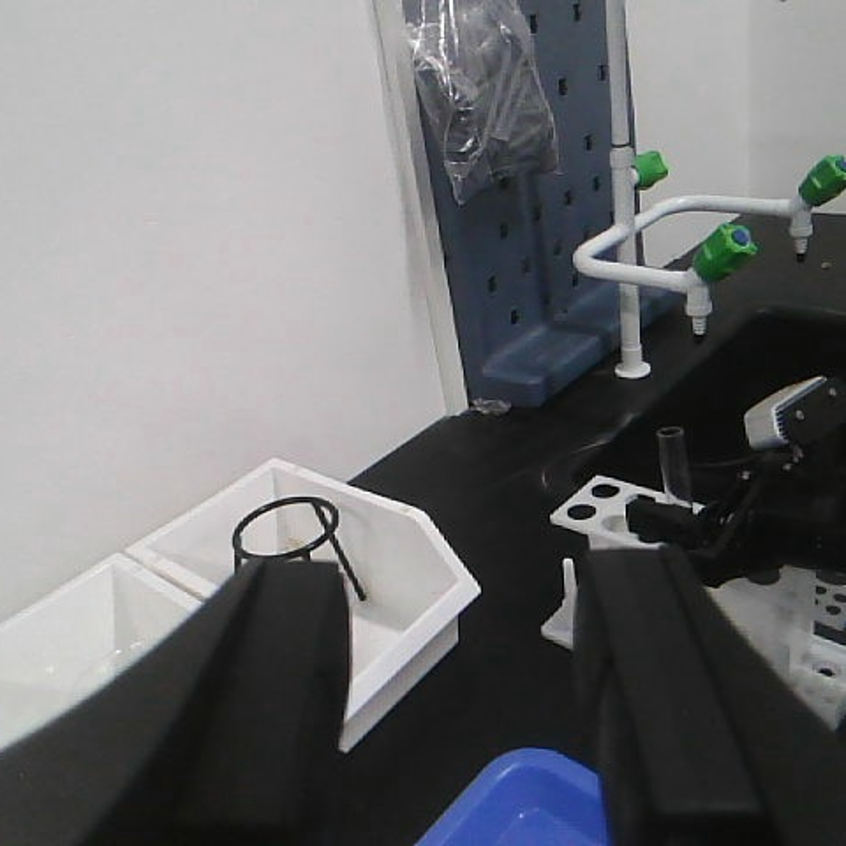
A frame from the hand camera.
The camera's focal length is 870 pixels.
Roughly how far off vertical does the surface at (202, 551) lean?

28°

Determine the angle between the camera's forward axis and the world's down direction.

62°

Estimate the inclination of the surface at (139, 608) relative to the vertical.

15°

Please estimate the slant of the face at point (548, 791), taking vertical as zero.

20°

